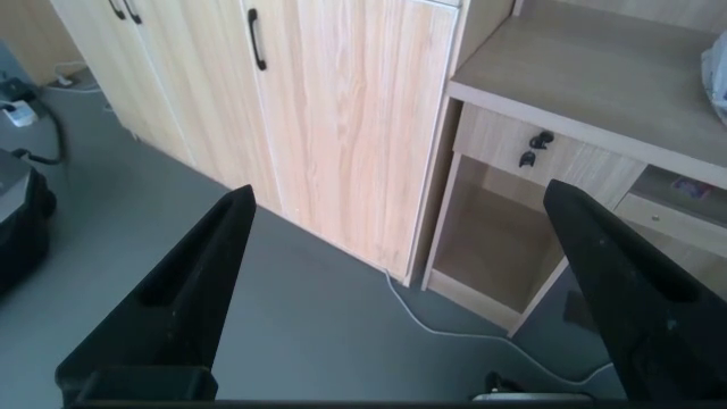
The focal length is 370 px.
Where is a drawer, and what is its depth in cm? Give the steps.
Pixel: (493, 135)
Opposite edges: (459, 128), (630, 186)
Apparent size = sqrt((630 - 459)^2 + (186 - 128)^2) = 181 px
Actual size: about 28.2 cm
Distance = focal length * actual size / apparent size = 370 * 28.2 / 181 = 57.6 cm
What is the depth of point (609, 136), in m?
0.529
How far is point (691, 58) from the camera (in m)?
0.670
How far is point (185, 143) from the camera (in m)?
1.278
